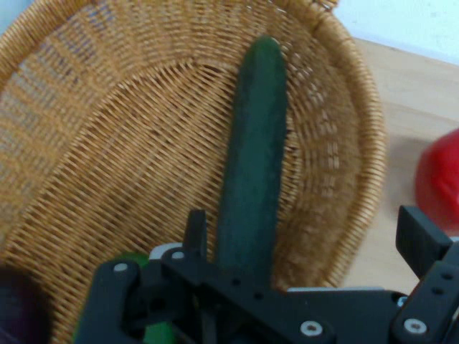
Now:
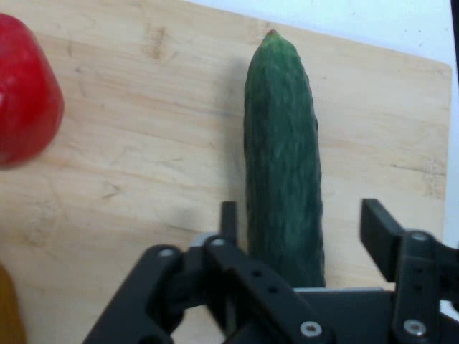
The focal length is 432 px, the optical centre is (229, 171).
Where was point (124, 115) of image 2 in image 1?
out of view
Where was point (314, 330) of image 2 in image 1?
on the gripper
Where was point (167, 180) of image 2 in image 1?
out of view
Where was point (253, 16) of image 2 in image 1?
out of view
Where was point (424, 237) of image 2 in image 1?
out of view
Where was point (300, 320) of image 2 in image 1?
on the gripper
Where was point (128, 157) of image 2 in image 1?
out of view
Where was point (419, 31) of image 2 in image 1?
out of view
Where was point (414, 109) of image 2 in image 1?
out of view
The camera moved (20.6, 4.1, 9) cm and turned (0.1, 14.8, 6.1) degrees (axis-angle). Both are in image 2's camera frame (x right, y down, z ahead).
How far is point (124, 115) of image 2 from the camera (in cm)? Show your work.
Same point in image 1: out of view, so can't triangulate
Estimated depth ≈ 25.2 cm
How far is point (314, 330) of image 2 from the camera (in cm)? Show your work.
Same point in image 1: it moves with the camera, so can't triangulate
Estimated depth ≈ 9.5 cm
